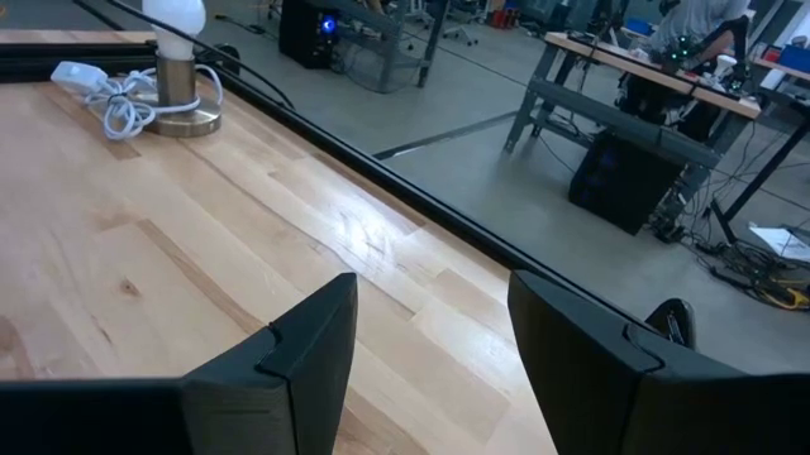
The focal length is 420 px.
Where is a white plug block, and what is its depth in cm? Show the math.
Position in the image: (80, 77)
Edge pixels: (55, 70), (102, 84)
Size in the image = sqrt((102 - 55)^2 + (84 - 70)^2) = 49 px
Actual size: about 5.7 cm
Depth = focal length * actual size / size in the image = 420 * 5.7 / 49 = 48.9 cm
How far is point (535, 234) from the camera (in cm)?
221.0
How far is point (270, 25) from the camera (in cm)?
400.7
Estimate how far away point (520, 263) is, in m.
0.414
